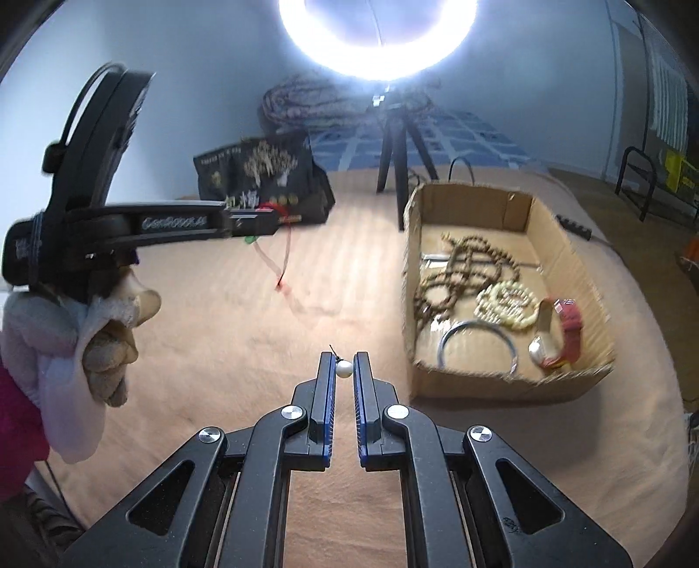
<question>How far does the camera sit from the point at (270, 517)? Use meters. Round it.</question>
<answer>0.04 meters</answer>
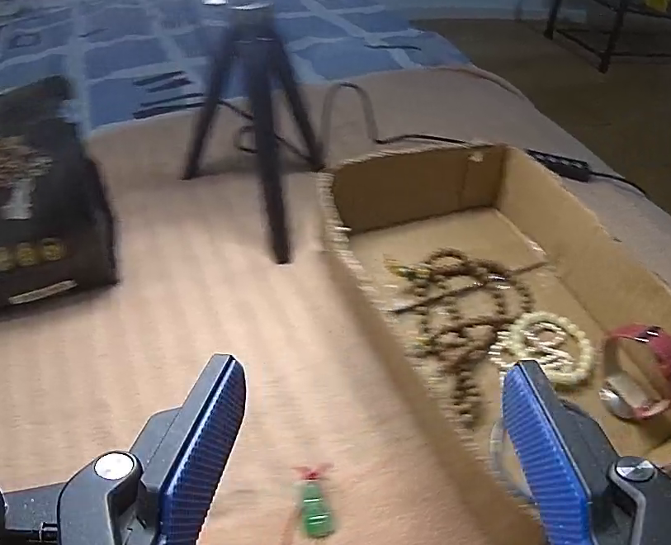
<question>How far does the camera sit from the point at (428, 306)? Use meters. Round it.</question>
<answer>0.33 meters</answer>
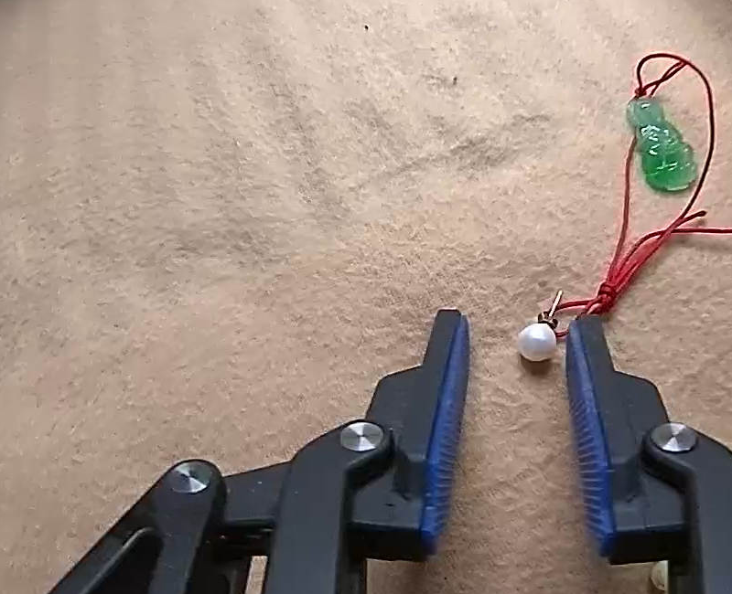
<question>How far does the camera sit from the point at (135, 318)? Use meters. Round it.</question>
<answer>0.14 meters</answer>
